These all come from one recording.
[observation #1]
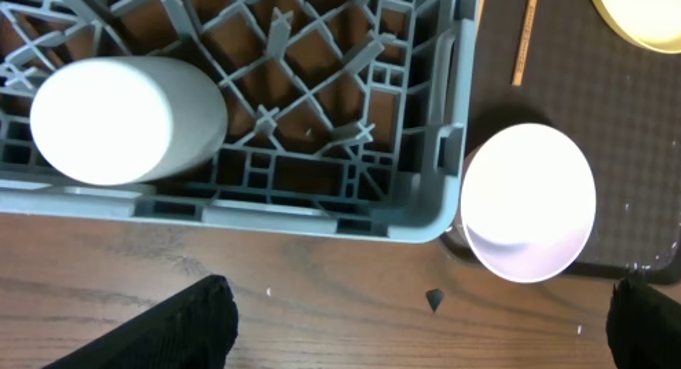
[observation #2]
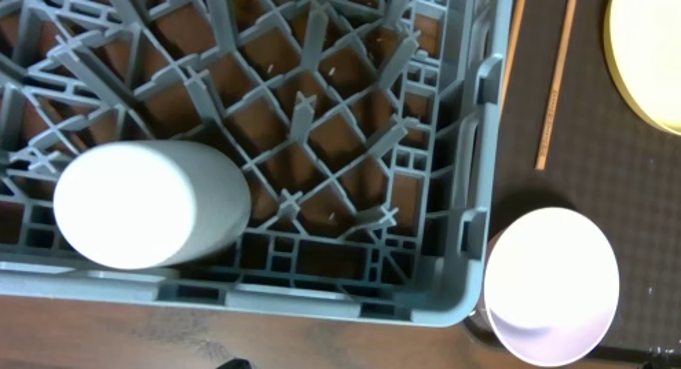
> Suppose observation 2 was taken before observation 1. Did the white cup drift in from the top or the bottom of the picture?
The bottom
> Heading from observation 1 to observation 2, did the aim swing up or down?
Up
